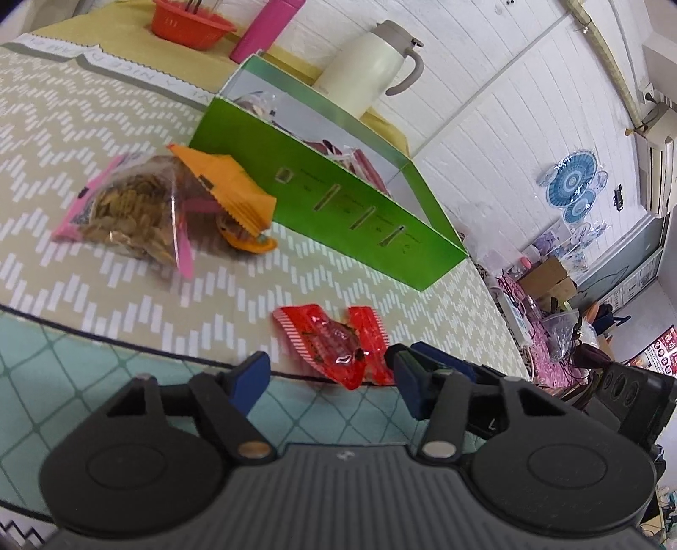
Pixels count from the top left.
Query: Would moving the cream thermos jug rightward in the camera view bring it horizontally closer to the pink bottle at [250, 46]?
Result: no
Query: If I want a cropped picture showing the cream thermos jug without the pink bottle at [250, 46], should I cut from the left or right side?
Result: left
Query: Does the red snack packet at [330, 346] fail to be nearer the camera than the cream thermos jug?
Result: no
